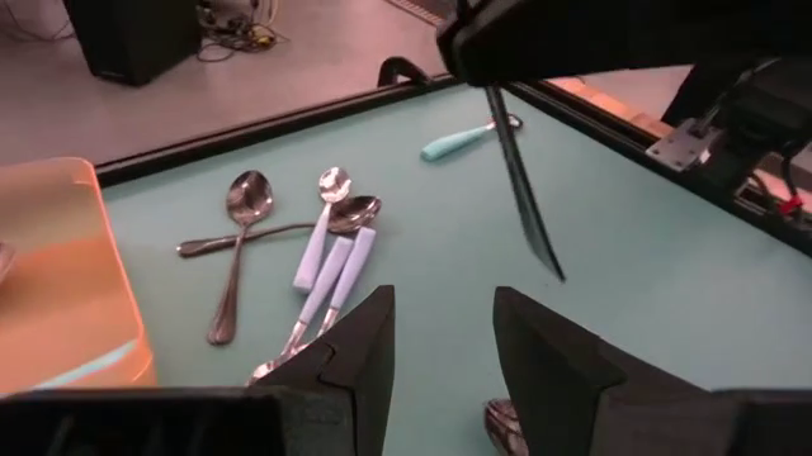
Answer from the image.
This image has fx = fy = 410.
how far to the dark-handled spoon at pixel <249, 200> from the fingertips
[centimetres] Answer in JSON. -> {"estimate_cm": 29.9}
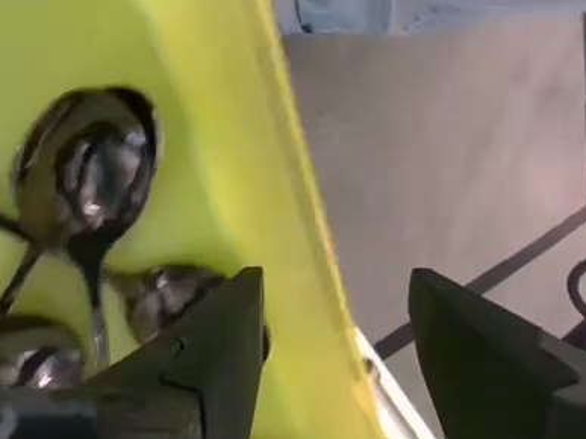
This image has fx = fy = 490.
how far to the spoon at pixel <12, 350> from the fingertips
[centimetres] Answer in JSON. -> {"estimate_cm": 9.6}
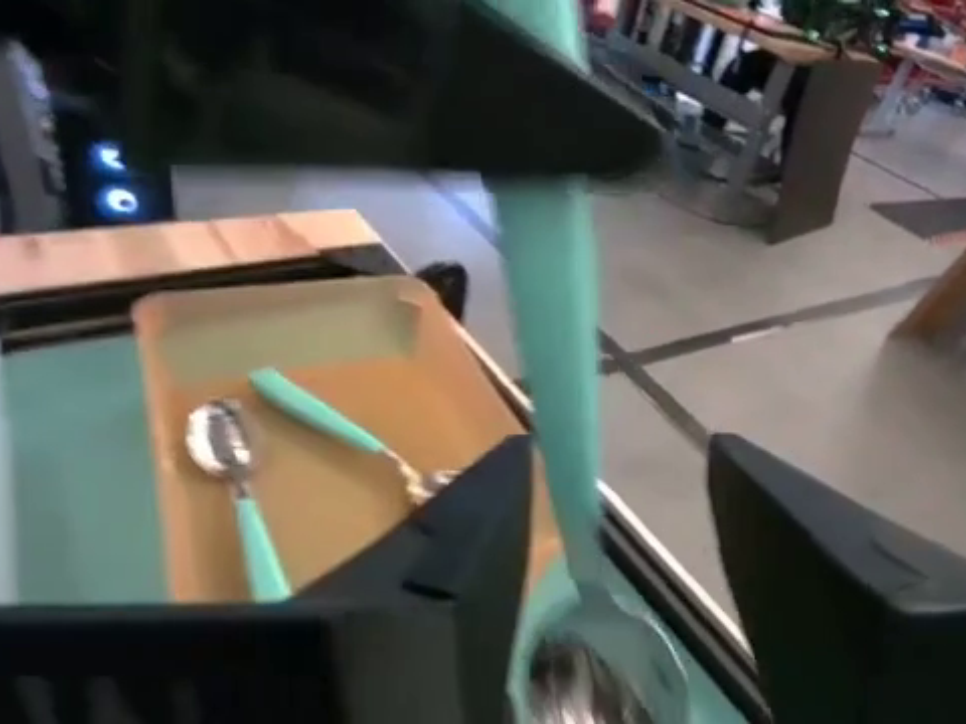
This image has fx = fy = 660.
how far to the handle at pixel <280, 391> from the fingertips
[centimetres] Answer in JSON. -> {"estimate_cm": 39.0}
